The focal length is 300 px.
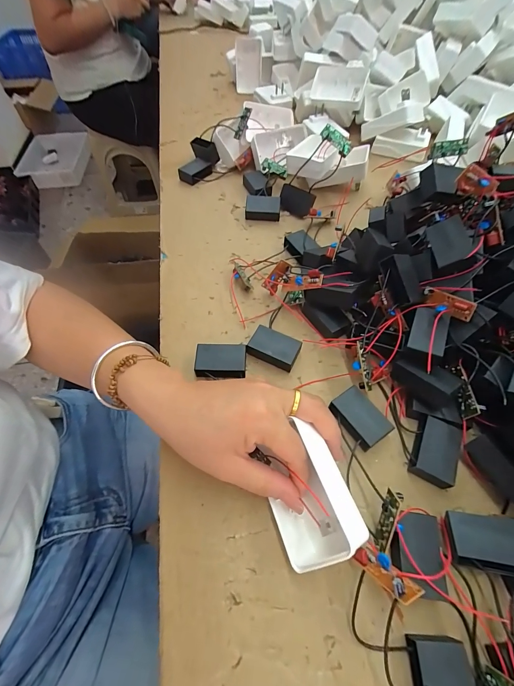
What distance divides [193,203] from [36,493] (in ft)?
1.33

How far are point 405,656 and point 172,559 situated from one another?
0.16 metres

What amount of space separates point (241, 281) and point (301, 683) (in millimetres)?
330

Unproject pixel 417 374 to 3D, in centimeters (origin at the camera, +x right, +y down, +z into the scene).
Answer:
(13.4, 2.6, 25.2)

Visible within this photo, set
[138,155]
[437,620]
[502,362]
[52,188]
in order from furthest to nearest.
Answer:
[52,188], [138,155], [502,362], [437,620]

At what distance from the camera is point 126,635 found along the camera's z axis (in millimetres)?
311

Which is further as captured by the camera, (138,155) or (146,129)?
(138,155)

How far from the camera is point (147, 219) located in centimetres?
127.1

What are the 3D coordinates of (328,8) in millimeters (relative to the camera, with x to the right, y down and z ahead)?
(148, -690, 608)

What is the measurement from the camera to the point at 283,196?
434 mm

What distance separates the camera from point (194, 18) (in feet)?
3.39

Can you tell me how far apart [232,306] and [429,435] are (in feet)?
0.74

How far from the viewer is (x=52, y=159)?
7.005 feet

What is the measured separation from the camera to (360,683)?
0.593ft

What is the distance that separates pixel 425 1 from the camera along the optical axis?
0.53m

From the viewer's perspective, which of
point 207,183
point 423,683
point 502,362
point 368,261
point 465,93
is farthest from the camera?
point 465,93

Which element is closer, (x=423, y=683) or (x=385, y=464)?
(x=423, y=683)

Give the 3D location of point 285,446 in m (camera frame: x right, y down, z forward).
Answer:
(0.019, 0.068, 0.197)

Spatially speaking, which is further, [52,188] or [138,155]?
[52,188]

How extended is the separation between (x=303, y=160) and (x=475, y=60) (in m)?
0.40

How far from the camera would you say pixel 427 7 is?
1.784 feet

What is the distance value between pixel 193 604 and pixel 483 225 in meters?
0.39

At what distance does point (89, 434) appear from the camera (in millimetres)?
388
